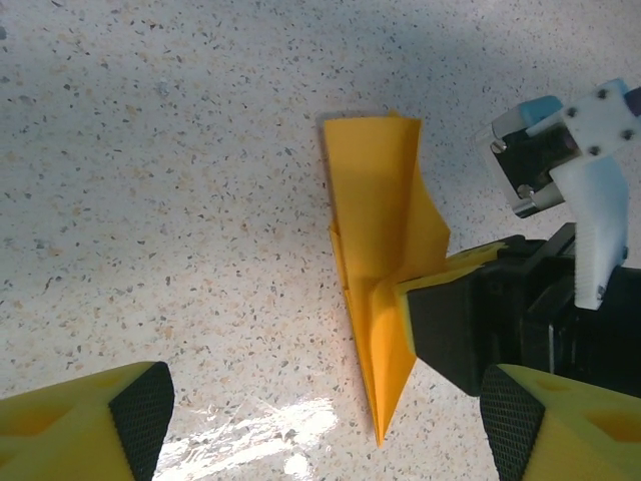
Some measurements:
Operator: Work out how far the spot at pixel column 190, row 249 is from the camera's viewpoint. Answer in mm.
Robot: 194 millimetres
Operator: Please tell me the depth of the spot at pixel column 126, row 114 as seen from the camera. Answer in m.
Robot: 0.184 metres
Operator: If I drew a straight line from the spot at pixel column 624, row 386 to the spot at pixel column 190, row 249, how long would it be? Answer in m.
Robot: 0.186 metres
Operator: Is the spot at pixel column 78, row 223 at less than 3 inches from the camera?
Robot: nope
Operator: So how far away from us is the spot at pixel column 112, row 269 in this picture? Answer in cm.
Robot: 17.6 centimetres
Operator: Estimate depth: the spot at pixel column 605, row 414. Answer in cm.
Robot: 6.8 centimetres
